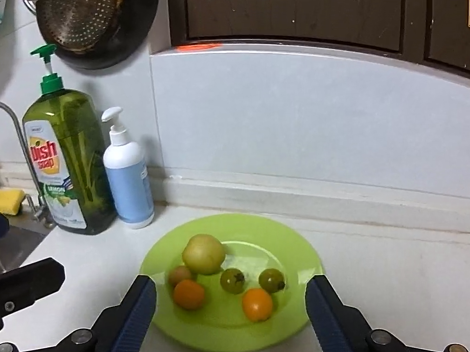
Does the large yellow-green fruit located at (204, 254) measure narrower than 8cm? Yes.
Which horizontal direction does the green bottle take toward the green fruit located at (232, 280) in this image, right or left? Right.
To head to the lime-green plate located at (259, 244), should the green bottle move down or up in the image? Down.
